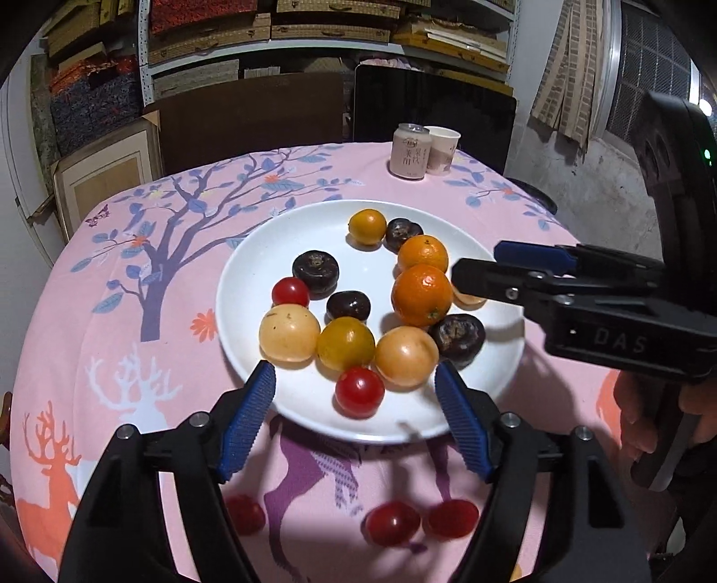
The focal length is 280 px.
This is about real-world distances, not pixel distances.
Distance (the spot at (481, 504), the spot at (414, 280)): 0.167 meters
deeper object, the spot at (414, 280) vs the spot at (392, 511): the spot at (414, 280)
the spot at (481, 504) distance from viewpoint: 0.133 meters
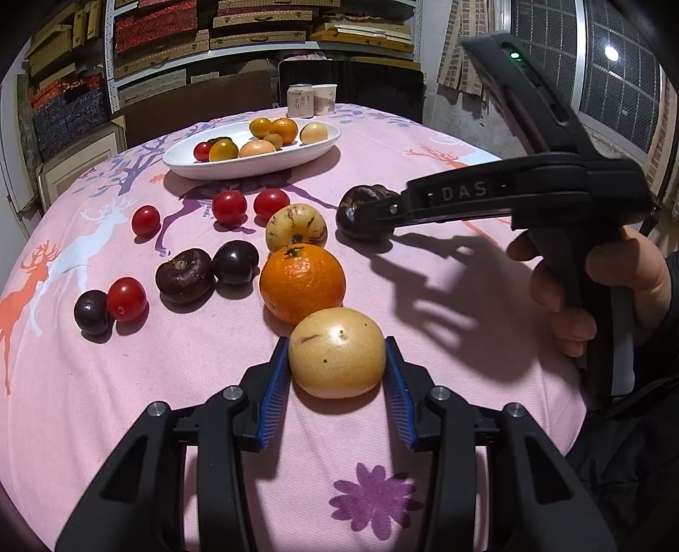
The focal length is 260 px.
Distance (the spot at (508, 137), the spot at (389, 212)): 1.558 meters
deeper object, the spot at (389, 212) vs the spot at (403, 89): the spot at (403, 89)
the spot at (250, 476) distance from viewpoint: 0.081 meters
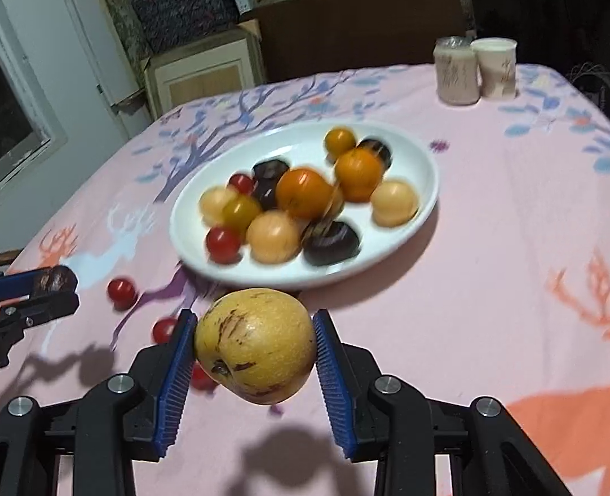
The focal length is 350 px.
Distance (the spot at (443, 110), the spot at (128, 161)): 0.533 meters
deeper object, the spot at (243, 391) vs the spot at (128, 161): the spot at (128, 161)
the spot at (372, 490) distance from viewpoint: 0.151 meters
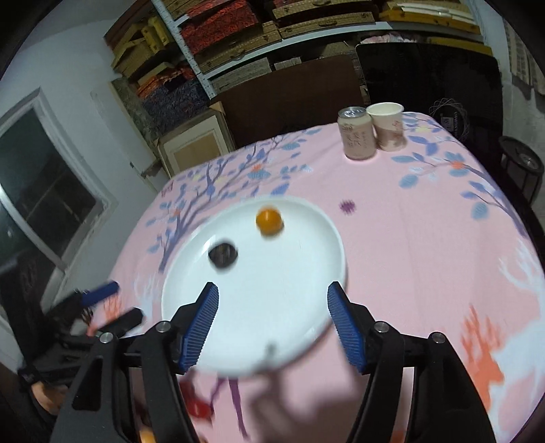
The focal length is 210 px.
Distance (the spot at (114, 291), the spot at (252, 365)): 0.189 meters
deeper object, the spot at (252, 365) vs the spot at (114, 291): the spot at (114, 291)
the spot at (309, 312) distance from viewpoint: 0.207 meters
